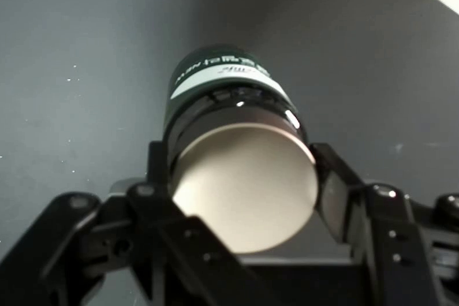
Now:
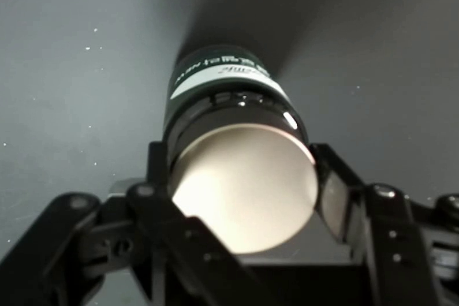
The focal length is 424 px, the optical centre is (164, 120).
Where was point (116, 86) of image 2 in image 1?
[90, 107]
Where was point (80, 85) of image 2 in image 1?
[62, 107]
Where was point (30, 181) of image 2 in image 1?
[20, 187]
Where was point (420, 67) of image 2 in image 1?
[309, 89]
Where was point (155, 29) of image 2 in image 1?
[118, 64]
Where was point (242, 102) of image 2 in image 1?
moved
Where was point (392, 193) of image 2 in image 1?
on the gripper
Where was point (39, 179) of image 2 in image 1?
[27, 186]
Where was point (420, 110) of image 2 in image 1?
[314, 121]
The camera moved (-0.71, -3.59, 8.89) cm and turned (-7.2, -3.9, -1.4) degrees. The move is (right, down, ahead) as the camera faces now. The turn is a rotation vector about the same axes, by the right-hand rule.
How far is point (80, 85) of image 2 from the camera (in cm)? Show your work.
Same point in image 1: (62, 107)
Lens distortion: small
With the camera's turn undone = (62, 107) rotated by (7.2, 3.9, 1.4) degrees = (92, 52)
Shift in y = 52 − 85 = -33 px
Pixels from centre = 52 − 120 = -68 px
Depth = (focal length × move down − pixels from centre × move ahead) ÷ shift = (424 × (-3.59) − (-68) × 8.89) ÷ (-33) = (-1522.16 − (-604.52)) ÷ (-33) = -917.64 ÷ (-33) = 27.8 cm
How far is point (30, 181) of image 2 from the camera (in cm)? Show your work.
Same point in image 1: (20, 187)
Lens distortion: small
With the camera's turn undone = (20, 187) rotated by (7.2, 3.9, 1.4) degrees = (52, 129)
Shift in y = 129 − 181 = -52 px
Pixels from centre = 129 − 120 = 9 px
Depth = (focal length × move down − pixels from centre × move ahead) ÷ shift = (424 × (-3.59) − 9 × 8.89) ÷ (-52) = (-1522.16 − 80.01) ÷ (-52) = -1602.17 ÷ (-52) = 30.8 cm
